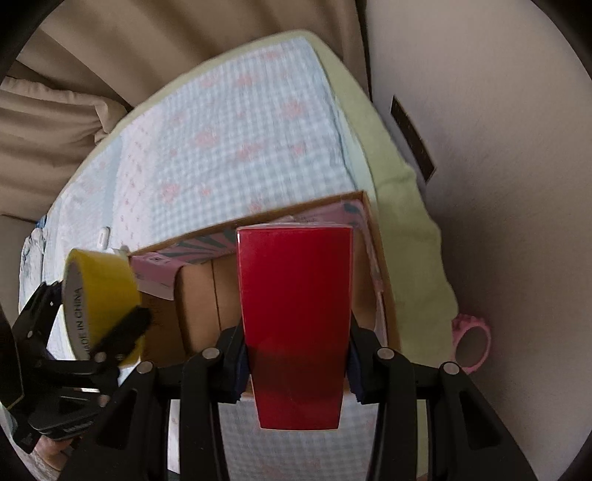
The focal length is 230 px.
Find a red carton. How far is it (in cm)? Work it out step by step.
Pixel: (296, 325)
Edges: (243, 327), (350, 327)
Size in pixels = 350 - 243 = 107 px
Real size ≈ 4.1 cm
Depth = focal length * real size / size in pixels = 230 * 4.1 / 107 = 8.8 cm
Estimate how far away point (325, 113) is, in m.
0.302
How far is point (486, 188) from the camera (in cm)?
26.2
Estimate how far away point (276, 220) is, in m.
0.206
